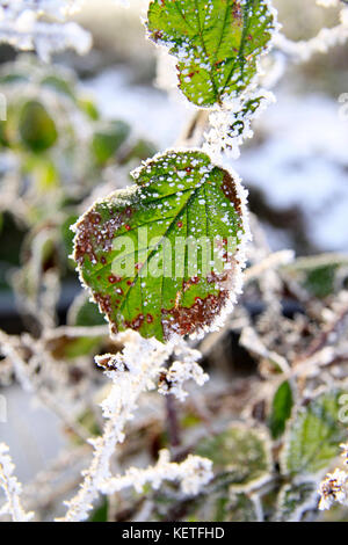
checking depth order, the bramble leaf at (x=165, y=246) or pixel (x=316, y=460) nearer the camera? the bramble leaf at (x=165, y=246)
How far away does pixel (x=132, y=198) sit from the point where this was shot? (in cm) 23.5 centimeters
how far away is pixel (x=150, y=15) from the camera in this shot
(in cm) 22.7 centimeters
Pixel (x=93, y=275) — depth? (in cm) 23.3 centimeters
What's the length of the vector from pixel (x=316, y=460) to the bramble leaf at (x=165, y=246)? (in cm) 13.6 centimeters
